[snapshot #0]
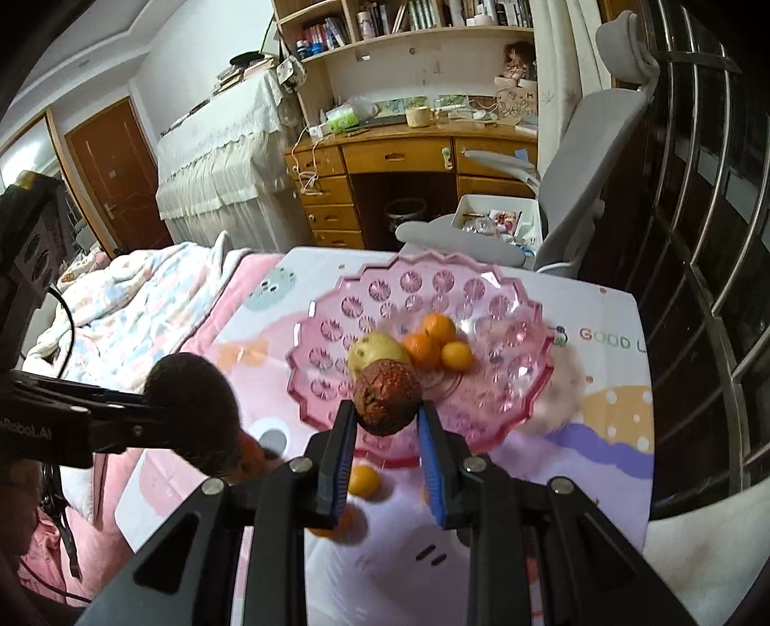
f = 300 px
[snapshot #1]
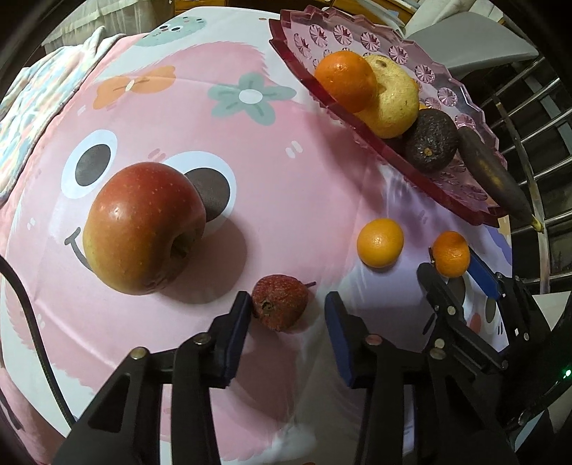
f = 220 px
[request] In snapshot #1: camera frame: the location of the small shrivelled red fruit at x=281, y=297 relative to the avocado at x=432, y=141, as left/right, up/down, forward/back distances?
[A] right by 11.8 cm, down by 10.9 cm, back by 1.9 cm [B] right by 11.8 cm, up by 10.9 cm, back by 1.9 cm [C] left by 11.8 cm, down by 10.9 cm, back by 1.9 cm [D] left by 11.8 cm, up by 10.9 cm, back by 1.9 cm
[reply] [C]
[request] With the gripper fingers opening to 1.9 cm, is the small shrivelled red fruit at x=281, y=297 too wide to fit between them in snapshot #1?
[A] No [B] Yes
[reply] [B]
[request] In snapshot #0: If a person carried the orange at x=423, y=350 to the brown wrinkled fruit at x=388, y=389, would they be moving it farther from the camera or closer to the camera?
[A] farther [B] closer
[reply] [B]
